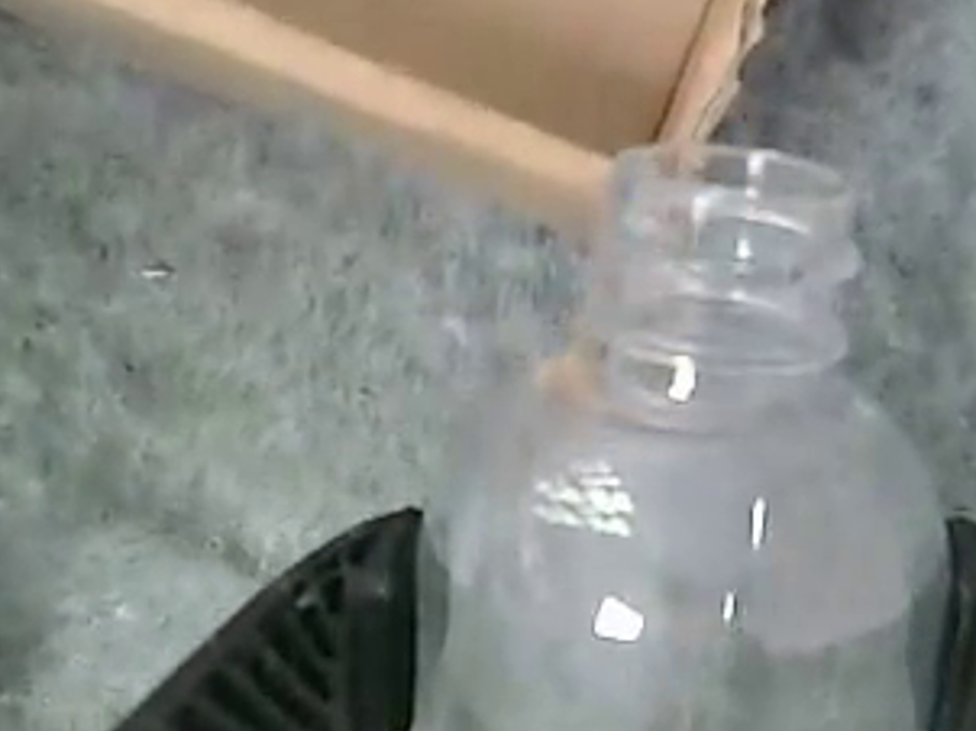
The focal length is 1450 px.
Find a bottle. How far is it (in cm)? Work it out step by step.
Location: (683, 574)
Edges: (423, 617), (923, 649)
Apparent span = √((923 − 423)² + (649 − 617)²) = 501 px
Physical span ≈ 4.2 cm
Distance = focal length × physical span / apparent span = 1450 × 4.2 / 501 = 12.2 cm
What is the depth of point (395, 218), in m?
0.187
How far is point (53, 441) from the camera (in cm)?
18.3
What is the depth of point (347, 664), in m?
0.110
